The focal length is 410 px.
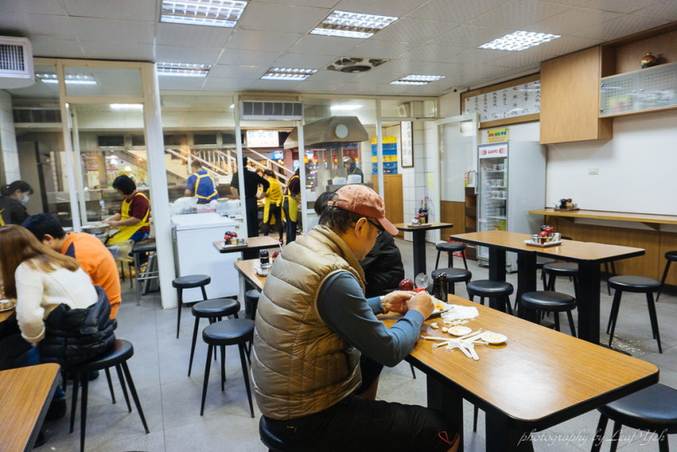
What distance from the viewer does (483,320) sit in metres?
1.86

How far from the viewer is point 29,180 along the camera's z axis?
17.4 feet

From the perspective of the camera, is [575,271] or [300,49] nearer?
[575,271]

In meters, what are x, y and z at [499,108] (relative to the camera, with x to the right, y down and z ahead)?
(2.72, -1.98, 6.91)

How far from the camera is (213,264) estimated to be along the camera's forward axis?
501cm

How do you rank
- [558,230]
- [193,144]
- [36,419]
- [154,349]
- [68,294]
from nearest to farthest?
1. [36,419]
2. [68,294]
3. [154,349]
4. [558,230]
5. [193,144]

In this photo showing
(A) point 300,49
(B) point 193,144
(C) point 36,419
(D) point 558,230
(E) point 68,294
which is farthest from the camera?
(B) point 193,144

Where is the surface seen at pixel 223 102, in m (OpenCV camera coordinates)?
(-2.10, -2.25, 7.46)

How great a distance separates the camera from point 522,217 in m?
6.11

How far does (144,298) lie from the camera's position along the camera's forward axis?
5406 millimetres

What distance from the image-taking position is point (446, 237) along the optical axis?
26.4ft

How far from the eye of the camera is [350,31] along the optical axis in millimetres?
4363

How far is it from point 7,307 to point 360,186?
7.58ft

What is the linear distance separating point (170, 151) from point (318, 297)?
7873 millimetres

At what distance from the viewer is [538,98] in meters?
6.20

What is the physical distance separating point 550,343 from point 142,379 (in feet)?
9.61

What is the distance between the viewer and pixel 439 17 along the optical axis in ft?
13.1

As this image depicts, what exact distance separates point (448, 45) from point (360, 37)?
1.15 m

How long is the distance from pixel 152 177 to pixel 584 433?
4773 millimetres

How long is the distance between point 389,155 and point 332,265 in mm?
8045

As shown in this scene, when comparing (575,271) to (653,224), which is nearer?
(575,271)

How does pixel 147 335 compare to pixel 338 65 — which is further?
pixel 338 65

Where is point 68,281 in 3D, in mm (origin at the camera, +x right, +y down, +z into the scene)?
(-1497, 309, 2271)
